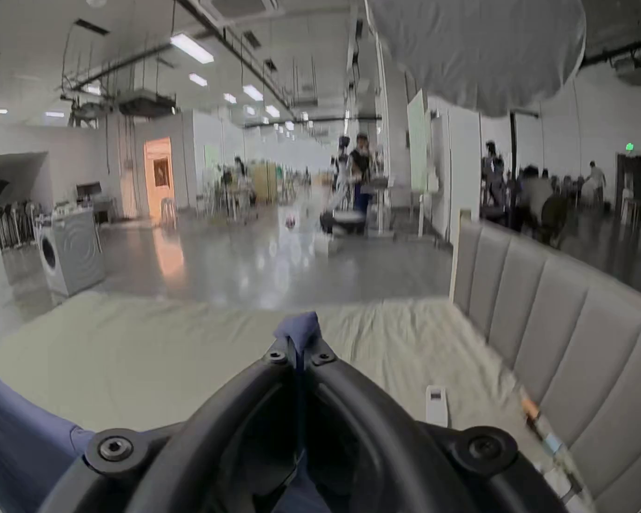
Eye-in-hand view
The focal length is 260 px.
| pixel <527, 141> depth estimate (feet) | 16.3 |
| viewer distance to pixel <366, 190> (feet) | 12.9 |
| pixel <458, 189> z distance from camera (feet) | 9.2 |
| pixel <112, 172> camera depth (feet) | 18.7 |
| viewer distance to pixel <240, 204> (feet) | 20.5 |
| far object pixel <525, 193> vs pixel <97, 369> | pixel <525, 193> |
